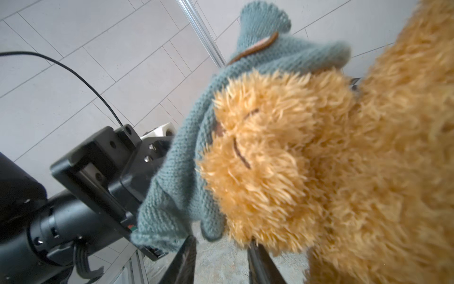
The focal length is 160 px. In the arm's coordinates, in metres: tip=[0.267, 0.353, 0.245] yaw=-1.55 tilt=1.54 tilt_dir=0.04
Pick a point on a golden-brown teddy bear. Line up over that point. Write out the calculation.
Golden-brown teddy bear: pixel (341, 138)
Spot straight below the gripper: (216, 244)
Offset right in the image ≈ 0.079 m
Offset up in the image ≈ 0.001 m
Image right, in the arm's axes = (cos(yaw), sin(yaw)) = (cos(-1.55), sin(-1.55)) = (0.021, -1.000)
Image up, in the arm's axes = (-sin(yaw), cos(yaw)) = (1.000, 0.021)
Move = offset right × image right + offset up × image up = 0.079 × (0.021, -1.000) + 0.001 × (1.000, 0.021) = (0.003, -0.079) m
Goal = tip + move = (0.267, 0.353) + (0.003, -0.079) = (0.270, 0.274) m
Length of the move = √(0.003² + (-0.079)²) = 0.079 m
Lined up already (within 0.02 m)? 0.079 ≥ 0.02, so no
